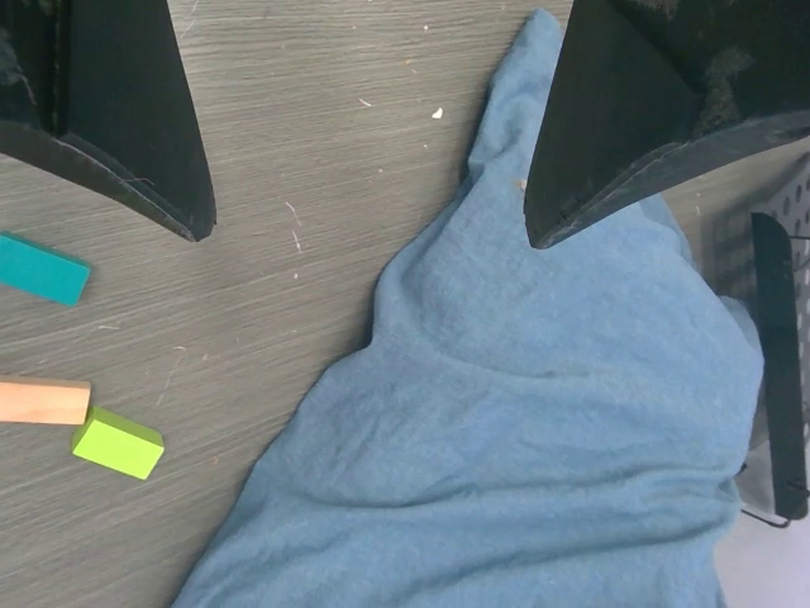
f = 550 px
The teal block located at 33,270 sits 304mm from the camera.
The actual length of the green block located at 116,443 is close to 53mm.
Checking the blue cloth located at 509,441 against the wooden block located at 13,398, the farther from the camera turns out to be the blue cloth.
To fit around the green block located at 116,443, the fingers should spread 30mm.
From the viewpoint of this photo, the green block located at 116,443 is 345mm away.
